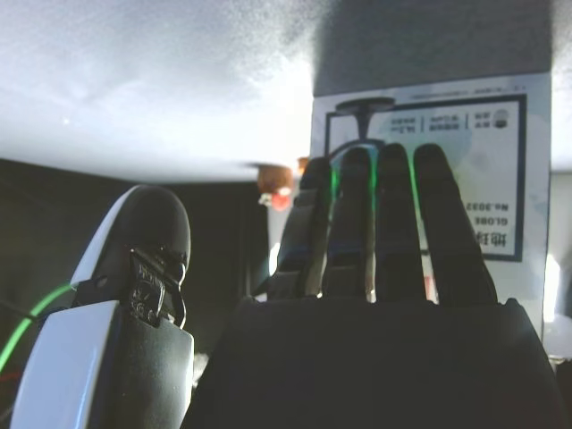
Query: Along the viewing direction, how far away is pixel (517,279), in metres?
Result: About 0.161 metres from the camera.
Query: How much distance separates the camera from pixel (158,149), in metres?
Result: The camera is 0.419 metres from pixel (158,149).
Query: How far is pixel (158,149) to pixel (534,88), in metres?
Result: Approximately 0.427 metres.
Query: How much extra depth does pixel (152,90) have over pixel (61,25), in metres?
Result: 0.073 metres farther.
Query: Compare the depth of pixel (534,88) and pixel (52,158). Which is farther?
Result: Pixel (52,158) lies farther out.
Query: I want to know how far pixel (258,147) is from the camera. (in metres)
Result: Pixel (258,147) sits about 0.363 metres away.
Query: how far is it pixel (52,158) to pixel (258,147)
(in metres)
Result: roughly 0.469 metres
